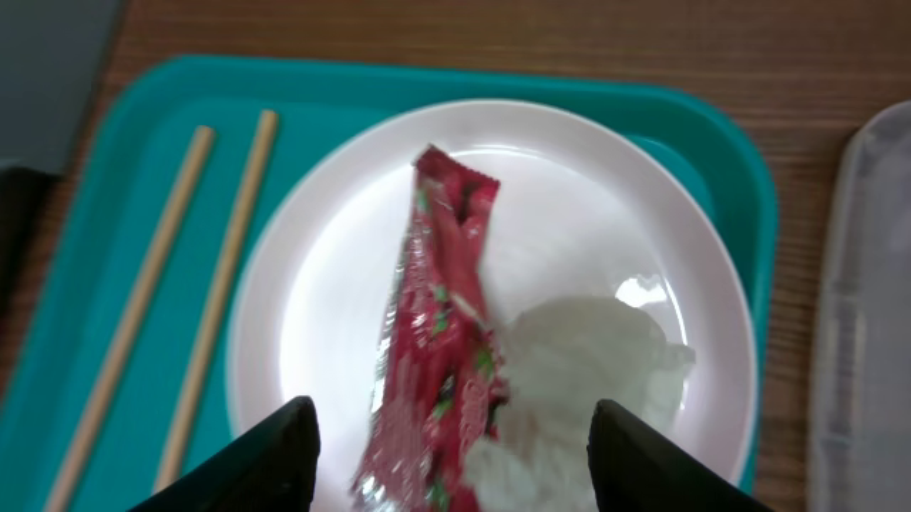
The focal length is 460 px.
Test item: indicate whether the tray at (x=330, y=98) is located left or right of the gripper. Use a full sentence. The side of the gripper that the tray at (x=330, y=98) is on is the left.
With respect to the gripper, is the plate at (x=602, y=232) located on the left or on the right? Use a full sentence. Relative to the gripper, the plate at (x=602, y=232) is on the right.
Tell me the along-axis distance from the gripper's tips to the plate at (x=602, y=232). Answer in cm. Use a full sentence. The axial distance from the jaws to the plate at (x=602, y=232) is 8.8 centimetres.
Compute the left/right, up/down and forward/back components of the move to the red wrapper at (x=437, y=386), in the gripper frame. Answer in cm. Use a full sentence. The hand-frame displacement from the fingertips to the red wrapper at (x=437, y=386) is 0.5 centimetres to the left, 3.1 centimetres down and 4.8 centimetres forward.
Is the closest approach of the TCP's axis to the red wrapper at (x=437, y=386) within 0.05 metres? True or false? True
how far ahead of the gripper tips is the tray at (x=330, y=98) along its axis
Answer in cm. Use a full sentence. Counting only the direction the gripper points, the tray at (x=330, y=98) is ahead of the jaw tips by 15.5 centimetres.
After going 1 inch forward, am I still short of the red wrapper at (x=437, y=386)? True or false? True
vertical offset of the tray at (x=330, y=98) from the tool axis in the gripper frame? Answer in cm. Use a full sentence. For the arm to point straight at the tray at (x=330, y=98), its up/down shift in the gripper's frame is 4.8 centimetres up.
